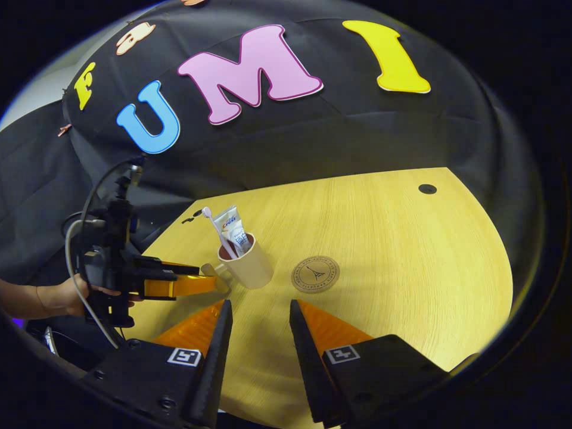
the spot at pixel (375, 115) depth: 40.5cm
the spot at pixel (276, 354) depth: 20.2cm
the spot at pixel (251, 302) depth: 30.4cm
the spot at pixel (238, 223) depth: 32.7cm
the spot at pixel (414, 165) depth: 47.4cm
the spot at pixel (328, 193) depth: 53.5cm
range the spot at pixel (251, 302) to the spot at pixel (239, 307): 2.6cm
